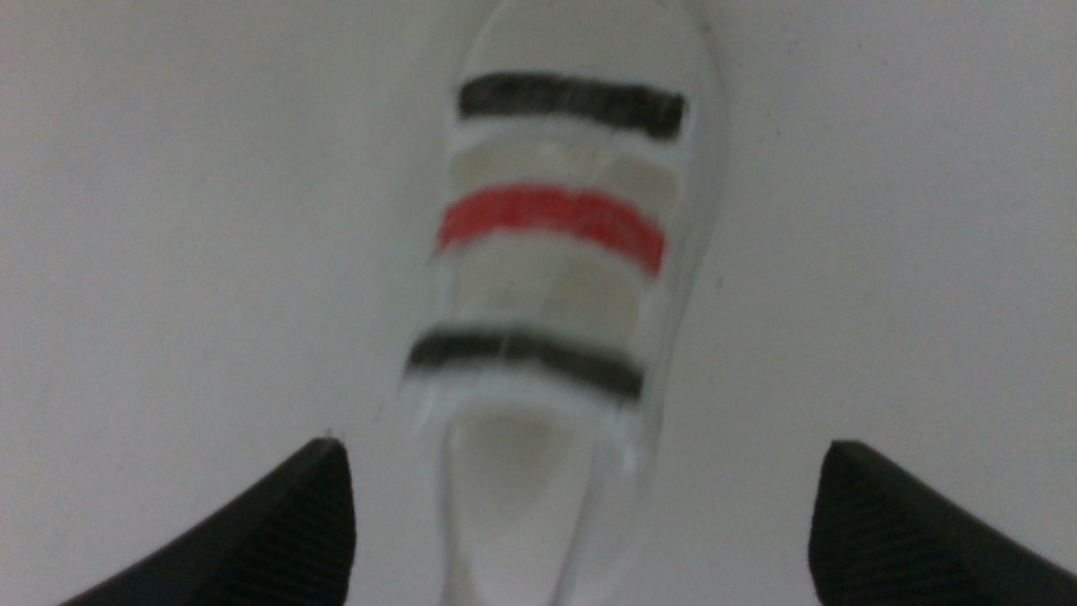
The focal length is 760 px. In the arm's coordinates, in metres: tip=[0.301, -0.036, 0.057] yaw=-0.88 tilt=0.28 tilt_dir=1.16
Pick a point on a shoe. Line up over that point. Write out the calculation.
Shoe: pixel (547, 287)
Going straight down, the gripper lands at: (595, 425)
Gap right in the picture ≈ -0.006 m
Gap up in the picture ≈ 0.035 m
Picture right, in the arm's axes = (cos(yaw), sin(yaw)) = (cos(-0.88), sin(-0.88)) = (0.637, -0.771)
Picture up, in the arm's axes = (-sin(yaw), cos(yaw)) = (0.771, 0.637)
Move = gap right * picture right + gap up * picture up = -0.006 * (0.637, -0.771) + 0.035 * (0.771, 0.637) = (0.023, 0.027) m
New position = tip + move = (0.301, -0.036) + (0.023, 0.027) = (0.324, -0.009) m
Distance to move = sqrt(0.023^2 + 0.027^2) = 0.035 m
Lined up already (within 0.02 m)? 0.035 >= 0.02, so no
